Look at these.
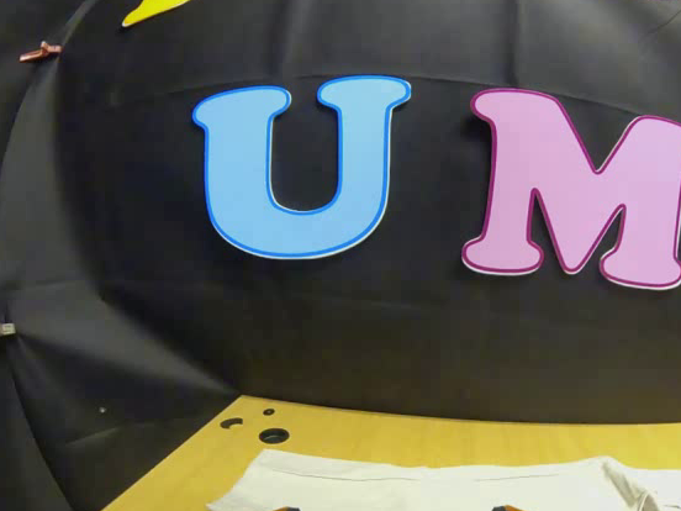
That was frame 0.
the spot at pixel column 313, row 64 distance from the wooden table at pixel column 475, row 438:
0.758m
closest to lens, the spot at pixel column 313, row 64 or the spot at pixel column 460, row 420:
the spot at pixel column 313, row 64
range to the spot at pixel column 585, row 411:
0.568m
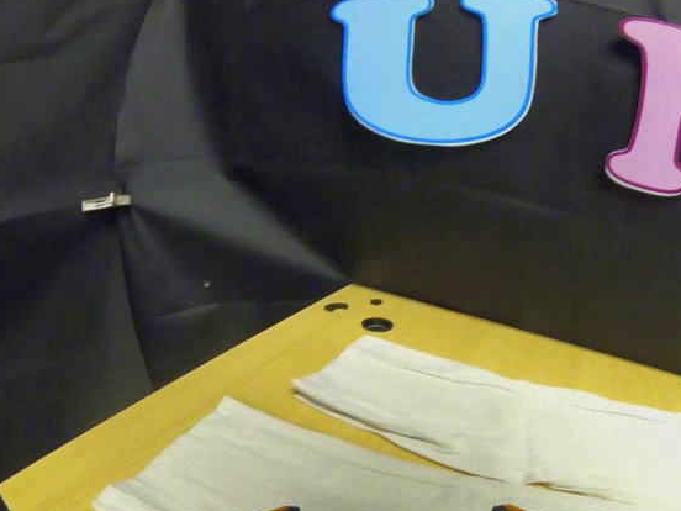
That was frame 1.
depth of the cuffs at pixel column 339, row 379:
0.503m
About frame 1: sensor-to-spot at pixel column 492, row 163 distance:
0.535m
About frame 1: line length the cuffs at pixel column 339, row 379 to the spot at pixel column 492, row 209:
0.366m
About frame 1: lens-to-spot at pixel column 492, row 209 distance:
0.574m
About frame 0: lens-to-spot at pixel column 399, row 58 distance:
0.519m
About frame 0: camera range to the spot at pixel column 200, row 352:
0.751m
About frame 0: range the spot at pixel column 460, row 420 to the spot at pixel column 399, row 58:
0.720m
